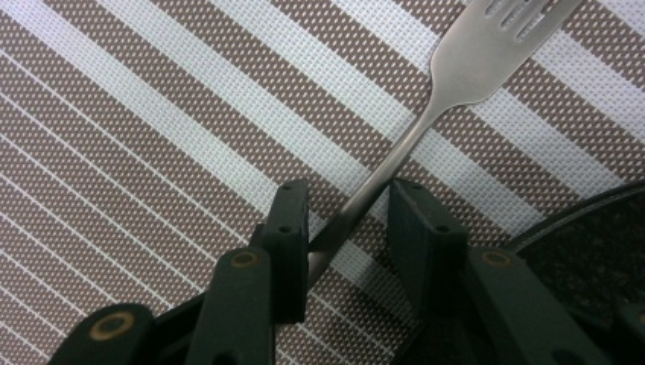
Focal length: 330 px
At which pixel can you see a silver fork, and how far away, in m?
column 464, row 75, 0.101 m

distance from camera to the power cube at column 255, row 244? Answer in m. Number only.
no power cube in view

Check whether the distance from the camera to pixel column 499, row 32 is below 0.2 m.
yep

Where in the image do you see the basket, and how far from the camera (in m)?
no basket in this image

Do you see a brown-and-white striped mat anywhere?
yep

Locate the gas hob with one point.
no gas hob in this image

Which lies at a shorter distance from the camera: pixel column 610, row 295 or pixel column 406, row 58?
pixel column 610, row 295

